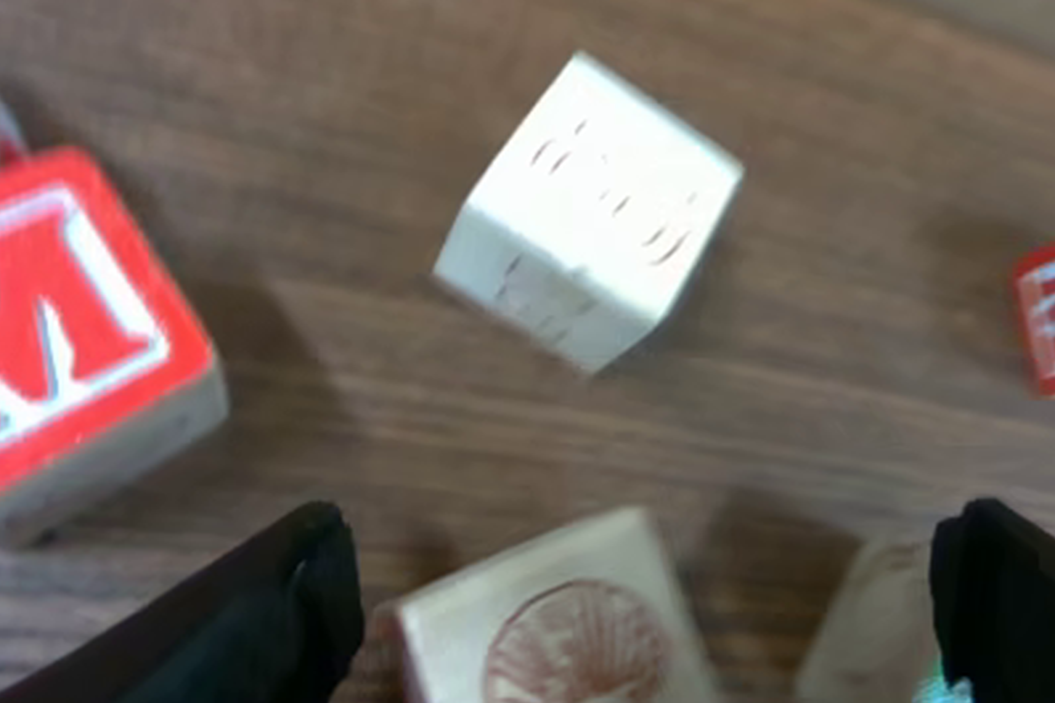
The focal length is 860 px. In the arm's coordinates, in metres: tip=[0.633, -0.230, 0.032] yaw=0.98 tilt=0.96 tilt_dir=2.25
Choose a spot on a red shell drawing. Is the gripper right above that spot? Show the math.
Red shell drawing: pixel (579, 653)
Spot straight below the gripper: (620, 555)
Gap right in the image ≈ -0.004 m
Gap up in the image ≈ -0.011 m
Image right, in the arm's axes = (cos(yaw), sin(yaw)) = (cos(0.98), sin(0.98)) = (0.557, 0.830)
Image up, in the arm's axes = (-sin(yaw), cos(yaw)) = (-0.830, 0.557)
Move = gap right · image right + gap up · image up = -0.004 · (0.557, 0.830) + (-0.011) · (-0.830, 0.557) = (0.007, -0.009) m
Target = tip + move = (0.633, -0.230) + (0.007, -0.009) = (0.640, -0.239) m
Distance to move = √(0.007² + (-0.009)²) = 0.011 m
Lined up (within 0.02 m)? 0.011 < 0.02, so yes
